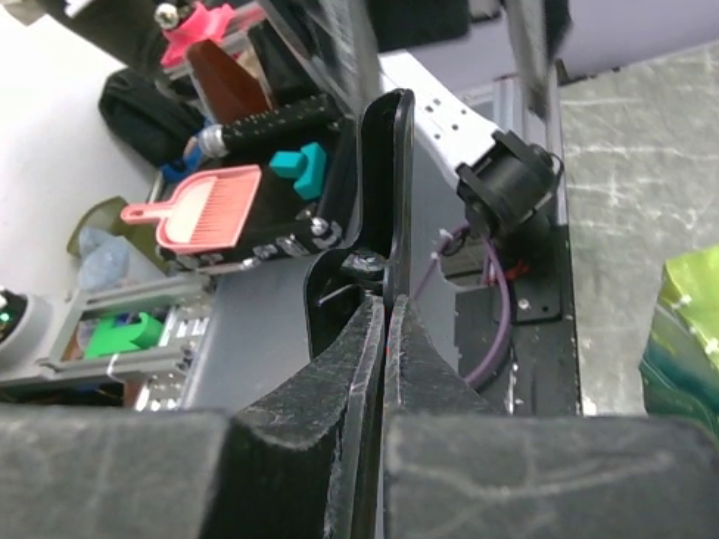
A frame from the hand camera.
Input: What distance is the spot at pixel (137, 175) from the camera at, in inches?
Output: around 108.3in
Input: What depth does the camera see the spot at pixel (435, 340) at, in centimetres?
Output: around 62.3cm
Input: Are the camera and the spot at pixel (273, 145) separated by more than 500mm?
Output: yes
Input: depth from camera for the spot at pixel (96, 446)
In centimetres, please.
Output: around 3.5cm
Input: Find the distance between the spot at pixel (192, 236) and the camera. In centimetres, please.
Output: around 81.1cm
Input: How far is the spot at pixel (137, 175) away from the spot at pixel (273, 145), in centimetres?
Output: around 210.6cm
